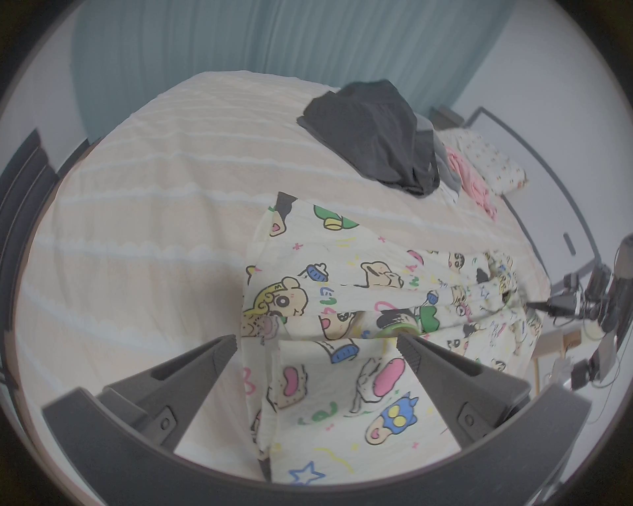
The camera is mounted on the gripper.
[request] The surface at (296, 234) further away than the surface at (228, 183)?
A. Yes
B. No
[reply] B. No
[request] Tell me the distance between the surface at (466, 201) and the surface at (425, 281).
A. 0.456 m
B. 1.570 m
C. 0.846 m
[reply] A. 0.456 m
[request] How far off is the surface at (296, 234) from the surface at (228, 183)?
A. 0.118 m
B. 0.027 m
C. 0.013 m
D. 0.057 m
[reply] A. 0.118 m
[request] What's the z-distance of the surface at (425, 281) from the camera?
A. 0.019 m
B. 0.151 m
C. 0.076 m
D. 0.038 m
[reply] B. 0.151 m
